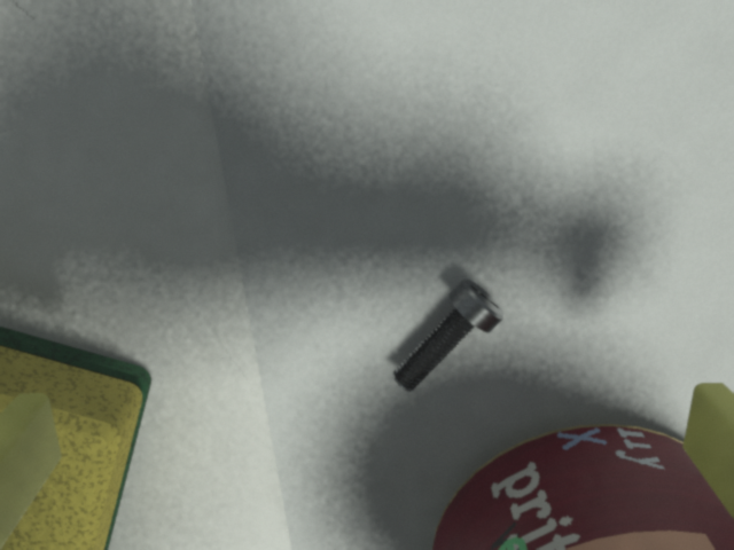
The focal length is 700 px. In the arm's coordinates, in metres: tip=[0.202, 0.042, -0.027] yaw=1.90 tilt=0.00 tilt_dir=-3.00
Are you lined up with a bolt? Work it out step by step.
Bolt: at (450, 332)
Where the gripper would land: (369, 319)
Offset right in the picture ≈ 0.016 m
Offset up in the picture ≈ 0.001 m
Picture right, in the arm's axes = (cos(yaw), sin(yaw)) = (cos(1.90), sin(1.90)) = (-0.323, 0.946)
Picture up, in the arm's axes = (-sin(yaw), cos(yaw)) = (-0.946, -0.323)
Move = offset right · picture right + offset up · picture up = 0.016 · (-0.323, 0.946) + 0.001 · (-0.946, -0.323) = (-0.006, 0.015) m
Target = tip + move = (0.202, 0.042) + (-0.006, 0.015) = (0.196, 0.057) m
Length of the move = √((-0.006)² + 0.015²) = 0.016 m
Lined up (within 0.02 m)? 0.016 < 0.02, so yes
